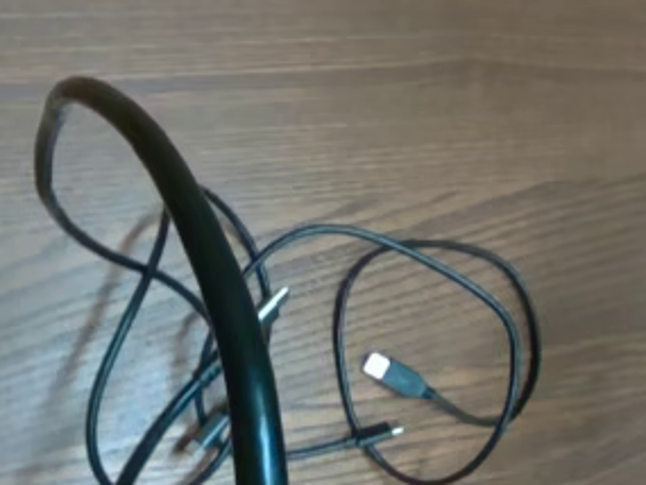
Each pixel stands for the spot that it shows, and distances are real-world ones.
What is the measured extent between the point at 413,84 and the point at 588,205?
16.4 centimetres

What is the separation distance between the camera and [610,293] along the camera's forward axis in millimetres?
557

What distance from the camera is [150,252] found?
423 mm

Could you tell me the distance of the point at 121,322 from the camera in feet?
1.321

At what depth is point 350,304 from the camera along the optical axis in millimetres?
466

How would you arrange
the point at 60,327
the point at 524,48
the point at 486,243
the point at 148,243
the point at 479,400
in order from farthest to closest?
the point at 524,48, the point at 486,243, the point at 479,400, the point at 148,243, the point at 60,327

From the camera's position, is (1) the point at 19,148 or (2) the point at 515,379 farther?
(2) the point at 515,379

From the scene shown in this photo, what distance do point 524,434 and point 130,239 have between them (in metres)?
0.285

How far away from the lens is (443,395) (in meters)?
0.473

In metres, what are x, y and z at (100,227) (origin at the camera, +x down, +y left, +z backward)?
(-0.008, 0.127, -0.416)

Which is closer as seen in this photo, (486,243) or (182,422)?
(182,422)

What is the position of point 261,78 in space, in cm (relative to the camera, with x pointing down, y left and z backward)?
(-10.7, 4.1, -49.1)

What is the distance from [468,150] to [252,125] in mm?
163

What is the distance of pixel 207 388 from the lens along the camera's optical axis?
41.2 cm

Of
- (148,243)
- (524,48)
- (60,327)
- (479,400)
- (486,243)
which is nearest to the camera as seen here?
(60,327)

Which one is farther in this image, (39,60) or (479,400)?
(479,400)

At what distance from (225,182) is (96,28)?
0.403ft

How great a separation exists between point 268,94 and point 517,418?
270 mm

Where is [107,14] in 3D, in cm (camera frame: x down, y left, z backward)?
(-14.0, 13.4, -46.0)

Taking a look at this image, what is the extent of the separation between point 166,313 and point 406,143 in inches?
8.33

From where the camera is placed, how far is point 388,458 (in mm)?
444

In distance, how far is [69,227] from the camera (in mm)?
366

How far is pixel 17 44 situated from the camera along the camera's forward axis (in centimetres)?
43.0
